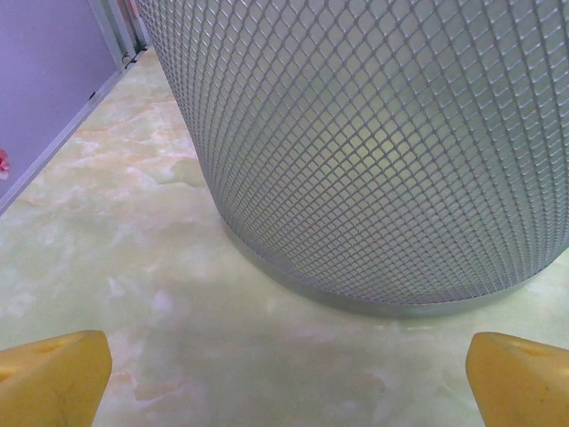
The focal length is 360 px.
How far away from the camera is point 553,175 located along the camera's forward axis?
3.84 inches

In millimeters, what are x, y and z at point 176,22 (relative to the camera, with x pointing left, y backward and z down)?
(29, -95, -51)

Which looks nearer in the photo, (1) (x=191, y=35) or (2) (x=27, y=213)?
(1) (x=191, y=35)

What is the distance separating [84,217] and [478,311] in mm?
229

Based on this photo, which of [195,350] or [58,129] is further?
[58,129]

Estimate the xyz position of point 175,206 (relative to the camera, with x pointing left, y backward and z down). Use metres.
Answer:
(0.068, -0.225, -0.004)

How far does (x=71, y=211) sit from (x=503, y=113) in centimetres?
24.0

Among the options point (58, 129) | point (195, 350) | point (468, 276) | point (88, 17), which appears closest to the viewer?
point (468, 276)

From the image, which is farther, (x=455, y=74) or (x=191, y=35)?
(x=191, y=35)

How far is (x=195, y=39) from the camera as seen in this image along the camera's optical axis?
0.09m

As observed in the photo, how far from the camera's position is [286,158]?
10.9cm

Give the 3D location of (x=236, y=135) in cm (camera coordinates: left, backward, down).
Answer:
(1.5, -11.3, -2.5)

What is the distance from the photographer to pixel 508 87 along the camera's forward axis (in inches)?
2.94

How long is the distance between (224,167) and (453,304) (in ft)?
0.38

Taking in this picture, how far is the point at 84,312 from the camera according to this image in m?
0.18

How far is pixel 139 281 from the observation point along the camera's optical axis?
0.19 m

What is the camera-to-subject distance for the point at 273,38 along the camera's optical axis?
8.1 centimetres

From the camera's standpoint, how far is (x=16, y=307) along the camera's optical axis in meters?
0.19

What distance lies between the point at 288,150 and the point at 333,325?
0.10m

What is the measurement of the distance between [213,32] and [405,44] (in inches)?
1.83

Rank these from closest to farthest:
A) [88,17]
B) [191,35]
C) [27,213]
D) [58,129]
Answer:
[191,35] < [27,213] < [58,129] < [88,17]

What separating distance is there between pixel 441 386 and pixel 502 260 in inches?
2.28

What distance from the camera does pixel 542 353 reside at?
75 millimetres
